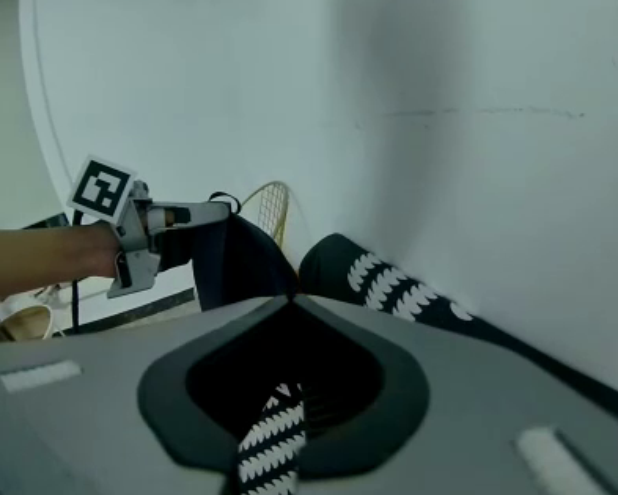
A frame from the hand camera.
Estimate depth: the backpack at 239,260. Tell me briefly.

The backpack at 239,260 is at a depth of 0.334 m.

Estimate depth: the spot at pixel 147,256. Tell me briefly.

The spot at pixel 147,256 is at a depth of 0.244 m.

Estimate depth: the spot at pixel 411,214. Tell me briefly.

The spot at pixel 411,214 is at a depth of 0.410 m.

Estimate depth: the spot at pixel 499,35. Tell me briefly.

The spot at pixel 499,35 is at a depth of 0.144 m.

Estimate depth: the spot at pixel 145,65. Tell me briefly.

The spot at pixel 145,65 is at a depth of 0.835 m.

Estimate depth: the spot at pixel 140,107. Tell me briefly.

The spot at pixel 140,107 is at a depth of 0.936 m.

